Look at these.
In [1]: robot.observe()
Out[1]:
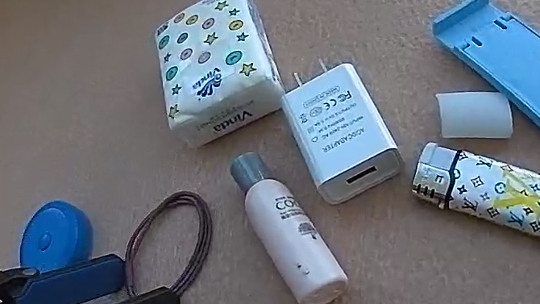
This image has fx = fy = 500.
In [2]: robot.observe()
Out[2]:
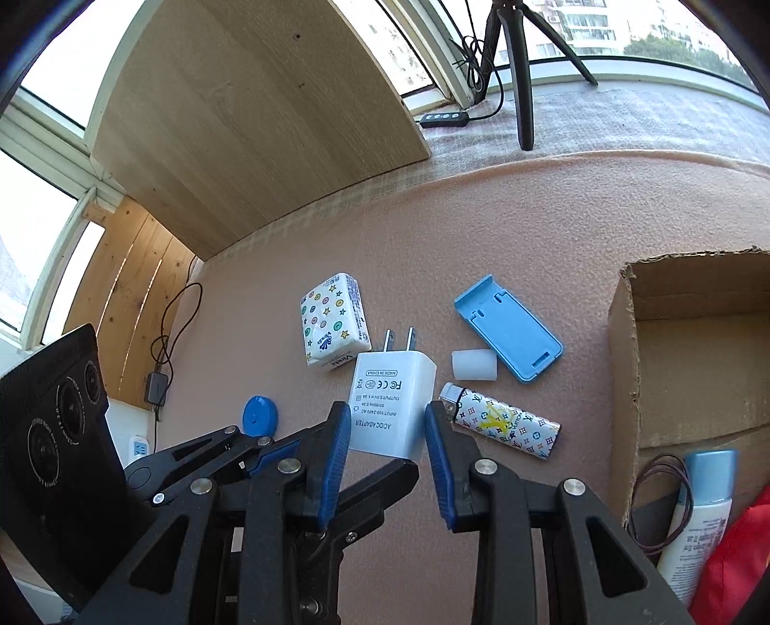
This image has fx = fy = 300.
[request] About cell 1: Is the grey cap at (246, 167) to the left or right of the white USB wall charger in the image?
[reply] left
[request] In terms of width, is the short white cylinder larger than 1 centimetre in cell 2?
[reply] Yes
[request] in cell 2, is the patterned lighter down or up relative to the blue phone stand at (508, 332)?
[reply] down
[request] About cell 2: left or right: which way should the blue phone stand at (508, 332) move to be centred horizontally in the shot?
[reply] left
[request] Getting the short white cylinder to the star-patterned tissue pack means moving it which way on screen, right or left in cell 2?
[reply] left
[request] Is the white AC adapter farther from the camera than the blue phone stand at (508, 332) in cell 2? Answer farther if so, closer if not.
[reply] closer
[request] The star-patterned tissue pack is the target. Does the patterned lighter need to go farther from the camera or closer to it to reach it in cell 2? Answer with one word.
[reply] farther
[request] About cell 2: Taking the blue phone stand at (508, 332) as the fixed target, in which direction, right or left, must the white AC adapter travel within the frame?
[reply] right
